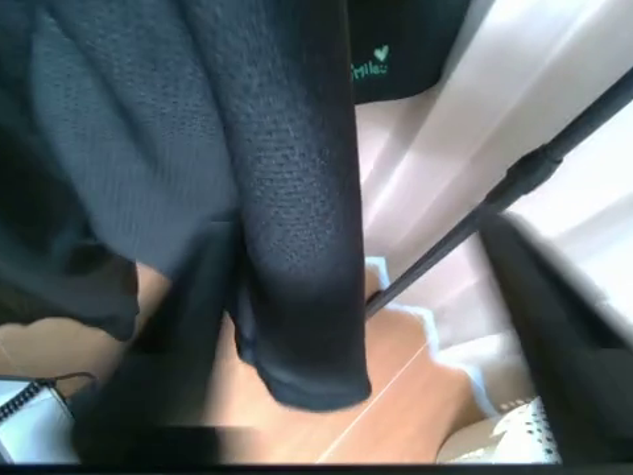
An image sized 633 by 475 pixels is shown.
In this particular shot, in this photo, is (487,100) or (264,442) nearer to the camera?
(487,100)

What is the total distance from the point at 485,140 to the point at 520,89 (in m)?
0.12

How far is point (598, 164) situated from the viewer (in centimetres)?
58.3

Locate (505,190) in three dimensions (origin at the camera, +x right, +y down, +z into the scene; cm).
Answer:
(19.3, -4.7, 42.7)

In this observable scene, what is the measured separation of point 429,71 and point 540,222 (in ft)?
1.06

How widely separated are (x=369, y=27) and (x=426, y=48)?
0.11 m

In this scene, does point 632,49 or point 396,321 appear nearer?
point 632,49

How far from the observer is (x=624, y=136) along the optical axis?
528 mm

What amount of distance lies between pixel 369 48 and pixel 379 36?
23 millimetres

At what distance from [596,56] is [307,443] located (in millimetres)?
943

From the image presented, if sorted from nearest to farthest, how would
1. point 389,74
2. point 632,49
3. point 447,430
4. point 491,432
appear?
point 632,49 → point 389,74 → point 491,432 → point 447,430

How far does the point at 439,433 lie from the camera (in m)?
1.09

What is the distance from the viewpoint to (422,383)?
3.739 ft

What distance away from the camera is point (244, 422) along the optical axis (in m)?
1.00

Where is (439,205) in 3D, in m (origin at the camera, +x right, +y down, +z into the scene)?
(0.271, -0.070, 0.923)

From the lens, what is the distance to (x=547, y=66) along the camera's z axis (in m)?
0.58

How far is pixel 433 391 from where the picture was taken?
3.728 ft

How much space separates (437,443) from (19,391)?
0.92 m

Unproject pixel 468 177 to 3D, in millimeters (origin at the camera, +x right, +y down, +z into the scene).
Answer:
(290, -113, 800)

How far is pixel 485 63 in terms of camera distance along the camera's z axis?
62.0cm

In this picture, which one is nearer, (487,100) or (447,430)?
(487,100)

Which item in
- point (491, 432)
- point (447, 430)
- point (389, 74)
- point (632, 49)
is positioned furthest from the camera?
point (447, 430)

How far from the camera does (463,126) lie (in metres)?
0.73
